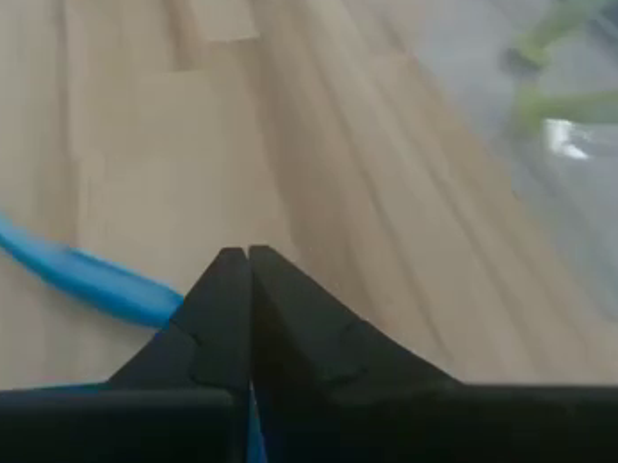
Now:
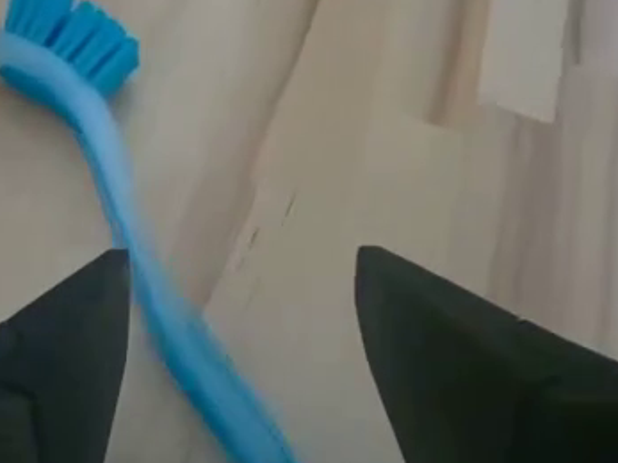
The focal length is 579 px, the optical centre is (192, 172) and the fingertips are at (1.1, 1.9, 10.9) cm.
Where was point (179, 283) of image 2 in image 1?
[53, 246]
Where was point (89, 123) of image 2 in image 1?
out of view
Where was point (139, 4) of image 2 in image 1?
out of view
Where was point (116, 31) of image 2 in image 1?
out of view
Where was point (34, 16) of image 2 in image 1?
out of view
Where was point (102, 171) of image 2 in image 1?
out of view
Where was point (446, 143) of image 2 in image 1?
[196, 79]
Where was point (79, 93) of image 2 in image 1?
out of view
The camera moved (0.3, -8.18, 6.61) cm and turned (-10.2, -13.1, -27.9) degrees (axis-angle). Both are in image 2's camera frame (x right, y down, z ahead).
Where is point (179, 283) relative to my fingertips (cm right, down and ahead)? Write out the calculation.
In image 1: (53, 246)
Lens distortion: small
Without the rotation = (53, 246) rotated by (10.2, 13.1, 27.9) degrees = (190, 105)
Shift in y = 105 - 283 = -178 px
Pixels from centre = 105 - 172 = -67 px
Depth = (focal length * move down - pixels from centre * move ahead) / shift = (579 * (-8.18) - (-67) * 6.61) / (-178) = (-4736.22 - (-442.87)) / (-178) = -4293.35 / (-178) = 24.1 cm
Right of the camera = (x - centre x) * depth / focal length = (179 - 192) * 24.1 / 579 = -0.5 cm
Down from the camera = (y - centre y) * depth / focal length = (283 - 172) * 24.1 / 579 = 4.6 cm
From the fingertips = (right, down, depth) - fingertips = (-0.5, 4.6, 24.1) - (1.1, 1.9, 10.9) = (-1.6, 2.7, 13.2) cm
Is that point where the fingertips would close? no
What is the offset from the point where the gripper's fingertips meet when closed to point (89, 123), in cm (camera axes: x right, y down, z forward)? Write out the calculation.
In image 1: out of view, so can't triangulate
Depth by eye: about 24.3 cm
Right of the camera = (x - centre x) * depth / focal length = (89 - 192) * 24.3 / 579 = -4.3 cm
Down from the camera = (y - centre y) * depth / focal length = (123 - 172) * 24.3 / 579 = -2.1 cm
From the fingertips = (right, down, depth) - fingertips = (-4.3, -2.1, 24.3) - (1.1, 1.9, 10.9) = (-5.4, -4.0, 13.4) cm
Is that point where the fingertips would close? no
